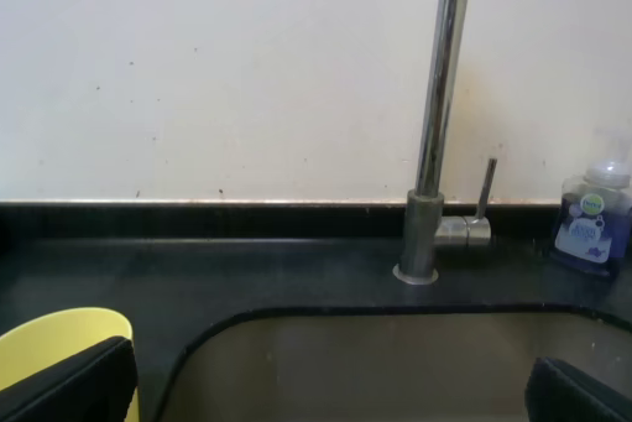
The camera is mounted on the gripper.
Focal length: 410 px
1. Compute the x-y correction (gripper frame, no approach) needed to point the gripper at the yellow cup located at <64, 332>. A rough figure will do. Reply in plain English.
To center the yellow cup located at <64, 332> on the tool axis, the gripper moves 17 cm left and 10 cm down.
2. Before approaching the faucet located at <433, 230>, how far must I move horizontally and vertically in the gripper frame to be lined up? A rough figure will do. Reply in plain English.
The sideways and vertical offset from the gripper's axis to the faucet located at <433, 230> is 10 cm right and 12 cm down.
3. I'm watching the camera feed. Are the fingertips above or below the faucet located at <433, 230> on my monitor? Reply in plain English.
The fingertips appear below the faucet located at <433, 230> in the 2D image.
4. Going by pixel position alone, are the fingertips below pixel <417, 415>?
No.
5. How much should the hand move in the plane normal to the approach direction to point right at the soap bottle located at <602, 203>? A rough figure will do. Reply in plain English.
The sideways and vertical offset from the gripper's axis to the soap bottle located at <602, 203> is 28 cm right and 11 cm down.
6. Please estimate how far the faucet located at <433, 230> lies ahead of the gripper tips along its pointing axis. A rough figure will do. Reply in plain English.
Along where the gripper points, the separation between its tips and the faucet located at <433, 230> is 29 cm.
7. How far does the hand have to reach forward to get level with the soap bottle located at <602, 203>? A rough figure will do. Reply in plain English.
The along-axis distance from the fingertips to the soap bottle located at <602, 203> works out to 32 cm.
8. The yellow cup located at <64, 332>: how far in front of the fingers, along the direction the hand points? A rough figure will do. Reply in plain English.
To be level with the yellow cup located at <64, 332>, the gripper must still advance 11 cm.
